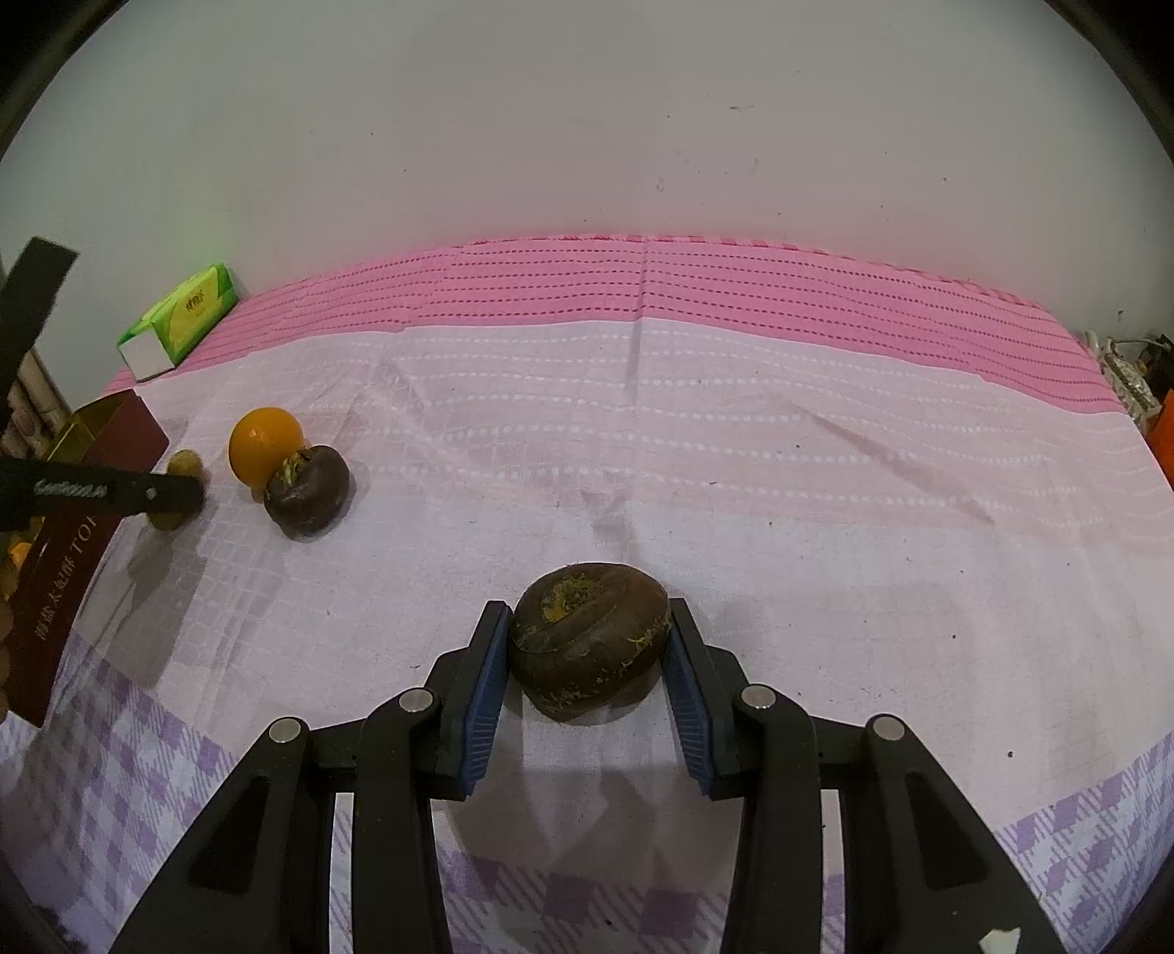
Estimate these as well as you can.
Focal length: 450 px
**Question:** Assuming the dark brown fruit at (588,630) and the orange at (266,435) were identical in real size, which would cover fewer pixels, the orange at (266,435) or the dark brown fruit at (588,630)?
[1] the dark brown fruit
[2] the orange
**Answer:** 2

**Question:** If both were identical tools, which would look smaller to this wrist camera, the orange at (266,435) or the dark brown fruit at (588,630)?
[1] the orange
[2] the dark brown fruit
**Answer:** 1

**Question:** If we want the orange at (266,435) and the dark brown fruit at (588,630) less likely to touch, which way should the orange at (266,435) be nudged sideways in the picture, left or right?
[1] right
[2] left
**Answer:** 2

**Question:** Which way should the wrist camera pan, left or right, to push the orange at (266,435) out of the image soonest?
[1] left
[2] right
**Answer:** 2

